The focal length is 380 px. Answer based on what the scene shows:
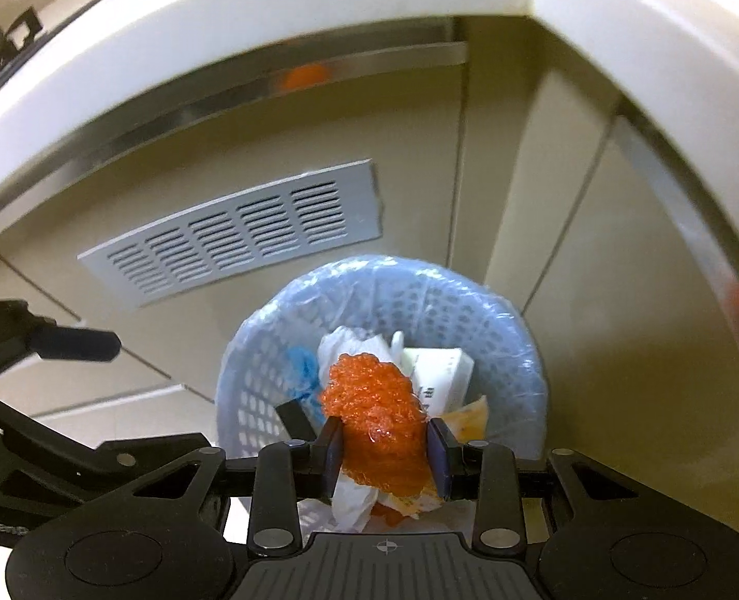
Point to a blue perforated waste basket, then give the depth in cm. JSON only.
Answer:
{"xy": [387, 271], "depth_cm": 31.0}

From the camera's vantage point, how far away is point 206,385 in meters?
0.477

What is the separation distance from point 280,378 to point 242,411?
4.6 centimetres

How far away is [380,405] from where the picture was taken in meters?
0.125

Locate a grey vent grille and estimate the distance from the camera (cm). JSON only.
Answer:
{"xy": [231, 239], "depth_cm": 26.7}

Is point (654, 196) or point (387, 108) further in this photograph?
point (387, 108)

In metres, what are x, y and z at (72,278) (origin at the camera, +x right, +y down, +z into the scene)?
(-0.245, -0.024, 0.250)

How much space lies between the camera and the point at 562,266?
21.9cm

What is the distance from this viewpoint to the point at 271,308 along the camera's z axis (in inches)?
11.95

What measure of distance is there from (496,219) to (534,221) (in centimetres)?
5.7

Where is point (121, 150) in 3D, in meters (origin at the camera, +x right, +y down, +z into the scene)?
(-0.142, -0.089, 0.178)

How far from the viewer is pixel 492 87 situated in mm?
192

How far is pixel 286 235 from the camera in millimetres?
275

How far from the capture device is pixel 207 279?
0.974 ft

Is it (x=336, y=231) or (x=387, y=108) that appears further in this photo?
(x=336, y=231)

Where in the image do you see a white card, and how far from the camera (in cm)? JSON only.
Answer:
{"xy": [438, 370], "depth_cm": 29.9}

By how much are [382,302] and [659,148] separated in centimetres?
25.1

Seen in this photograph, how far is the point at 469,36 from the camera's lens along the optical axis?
16.2cm

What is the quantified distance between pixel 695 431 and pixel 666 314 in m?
0.051
